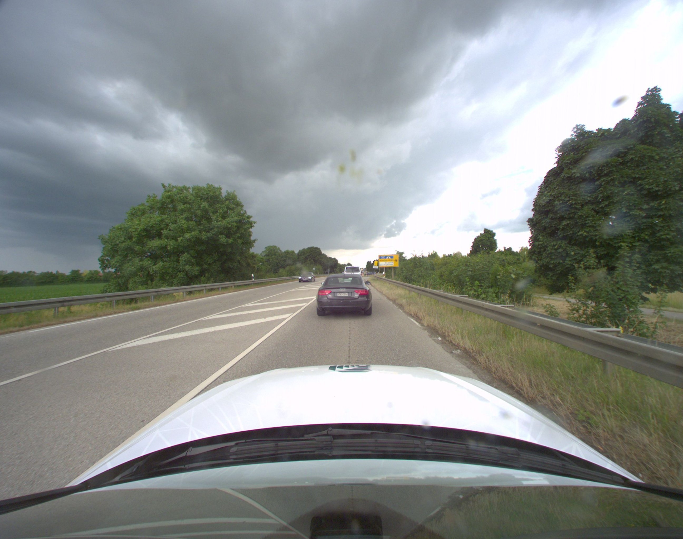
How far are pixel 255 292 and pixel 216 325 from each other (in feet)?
37.0

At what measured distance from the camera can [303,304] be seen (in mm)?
11532

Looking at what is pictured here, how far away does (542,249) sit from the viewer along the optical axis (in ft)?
32.0

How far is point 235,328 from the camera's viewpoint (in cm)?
700

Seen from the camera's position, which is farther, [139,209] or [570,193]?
[139,209]

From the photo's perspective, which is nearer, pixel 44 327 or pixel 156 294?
pixel 44 327

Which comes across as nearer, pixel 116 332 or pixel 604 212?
pixel 116 332

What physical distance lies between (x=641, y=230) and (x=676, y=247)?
94cm

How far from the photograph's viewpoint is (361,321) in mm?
7425

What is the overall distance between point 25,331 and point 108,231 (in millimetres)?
17068

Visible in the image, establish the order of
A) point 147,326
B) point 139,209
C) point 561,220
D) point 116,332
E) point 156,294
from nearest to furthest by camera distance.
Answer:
point 116,332 → point 147,326 → point 561,220 → point 156,294 → point 139,209

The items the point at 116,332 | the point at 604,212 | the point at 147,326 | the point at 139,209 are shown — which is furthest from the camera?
the point at 139,209

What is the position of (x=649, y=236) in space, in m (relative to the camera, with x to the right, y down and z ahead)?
(9.08, -0.94, 7.66)

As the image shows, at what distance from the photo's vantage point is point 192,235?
1932 cm

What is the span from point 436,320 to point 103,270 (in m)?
27.1

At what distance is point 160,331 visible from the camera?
649cm

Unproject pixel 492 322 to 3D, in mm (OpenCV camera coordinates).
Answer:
(3289, 1203, 5742)

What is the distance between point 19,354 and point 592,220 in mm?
15025

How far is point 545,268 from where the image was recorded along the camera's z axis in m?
10.6

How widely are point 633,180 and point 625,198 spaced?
0.91 meters

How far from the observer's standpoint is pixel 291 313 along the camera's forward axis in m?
9.10

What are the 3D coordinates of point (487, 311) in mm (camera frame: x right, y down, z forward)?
(2872, 879, 5210)

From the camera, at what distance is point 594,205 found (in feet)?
28.6
